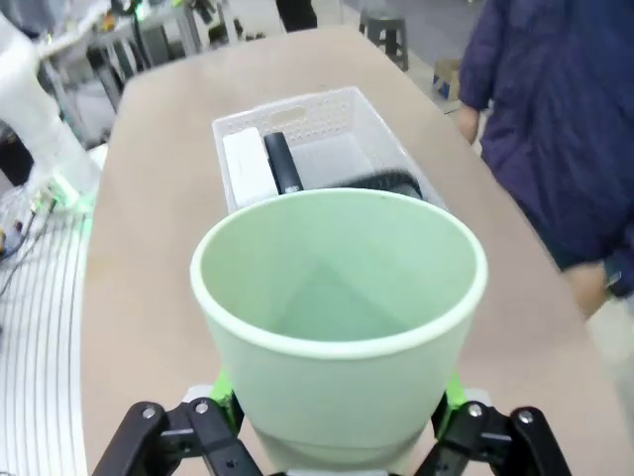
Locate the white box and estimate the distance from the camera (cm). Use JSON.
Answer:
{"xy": [247, 169], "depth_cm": 40.1}

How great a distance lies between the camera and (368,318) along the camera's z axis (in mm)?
132

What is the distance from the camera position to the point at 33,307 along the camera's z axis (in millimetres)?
546

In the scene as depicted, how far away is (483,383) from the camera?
288 millimetres

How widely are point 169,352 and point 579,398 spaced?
0.416 metres

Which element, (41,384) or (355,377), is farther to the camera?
(41,384)

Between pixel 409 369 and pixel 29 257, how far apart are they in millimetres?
864

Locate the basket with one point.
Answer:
[298,119]

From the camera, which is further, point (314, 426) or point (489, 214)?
point (489, 214)

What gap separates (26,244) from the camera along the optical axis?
0.635m

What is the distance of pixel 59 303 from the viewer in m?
0.542

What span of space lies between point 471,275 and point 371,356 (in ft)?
0.124

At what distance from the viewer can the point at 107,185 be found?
0.583m

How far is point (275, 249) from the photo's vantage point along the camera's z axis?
115mm

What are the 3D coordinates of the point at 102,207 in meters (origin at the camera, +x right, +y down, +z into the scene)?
(-0.359, -0.071, 0.548)

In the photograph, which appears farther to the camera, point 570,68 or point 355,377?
point 570,68

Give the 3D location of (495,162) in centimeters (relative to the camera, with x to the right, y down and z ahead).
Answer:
(24.8, -11.7, 43.5)

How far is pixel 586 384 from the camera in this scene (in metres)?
0.251

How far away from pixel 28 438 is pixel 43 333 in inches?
7.89
